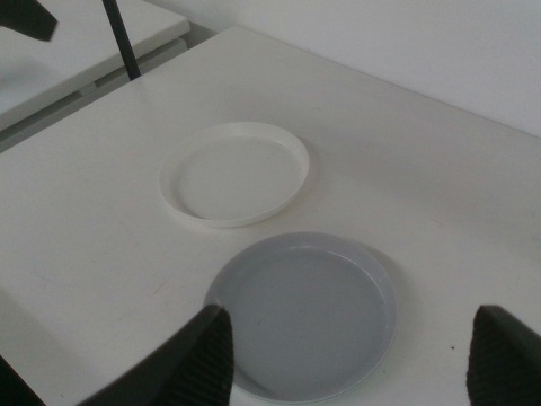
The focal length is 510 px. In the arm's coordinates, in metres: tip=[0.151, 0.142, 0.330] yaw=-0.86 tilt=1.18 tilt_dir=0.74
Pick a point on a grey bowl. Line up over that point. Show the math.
Grey bowl: at (303, 310)
Where the gripper would land: below the picture
Offset right in the picture: about -0.047 m
Offset up in the picture: about 0.227 m
Picture right, in the arm's axes = (cos(yaw), sin(yaw)) = (cos(-0.86), sin(-0.86)) = (0.652, -0.758)
Picture up, in the arm's axes = (-sin(yaw), cos(yaw)) = (0.758, 0.652)
Move = offset right * picture right + offset up * picture up = -0.047 * (0.652, -0.758) + 0.227 * (0.758, 0.652) = (0.141, 0.184) m
New position = tip + move = (0.151, 0.142) + (0.141, 0.184) = (0.292, 0.326) m
Distance to move = sqrt(0.141^2 + 0.184^2) = 0.232 m
Lined up to begin with (within 0.02 m)? 0.232 >= 0.02, so no
